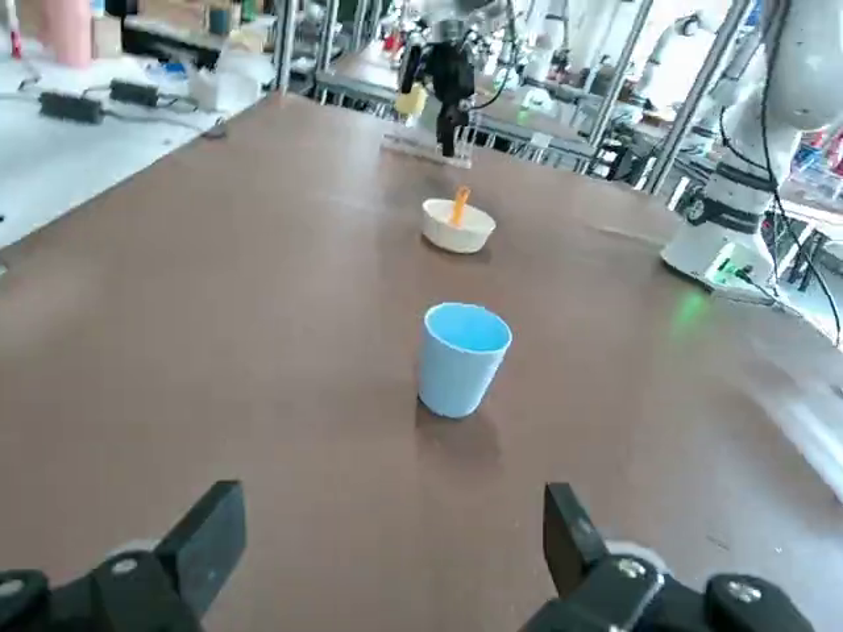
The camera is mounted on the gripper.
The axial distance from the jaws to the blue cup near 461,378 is 27.9 centimetres.
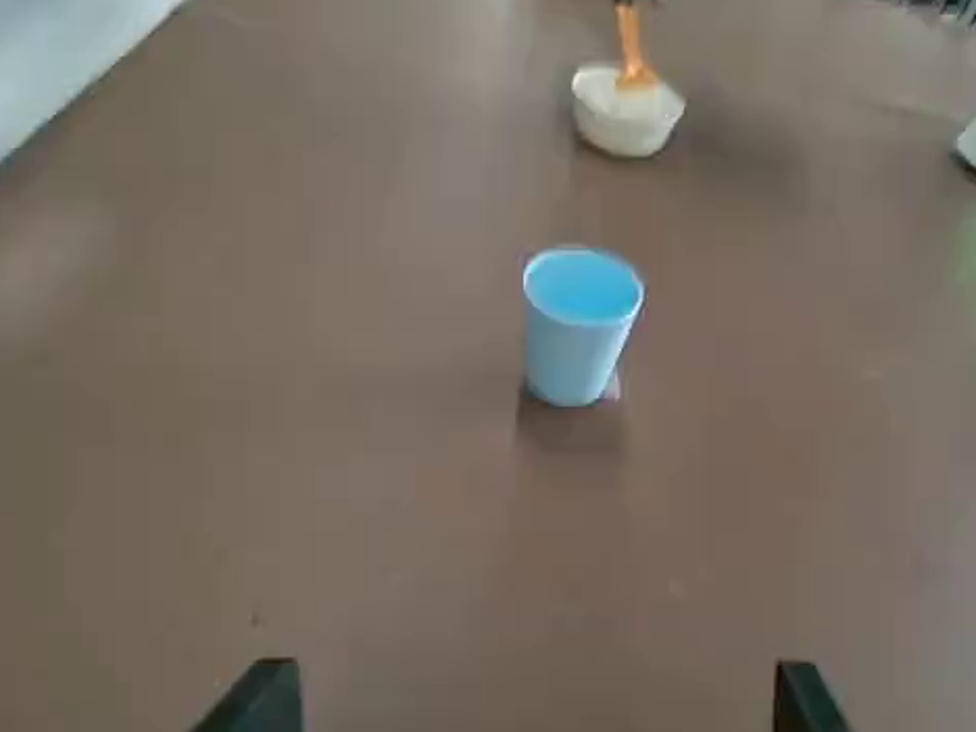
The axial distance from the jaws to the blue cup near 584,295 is 39.9 centimetres.
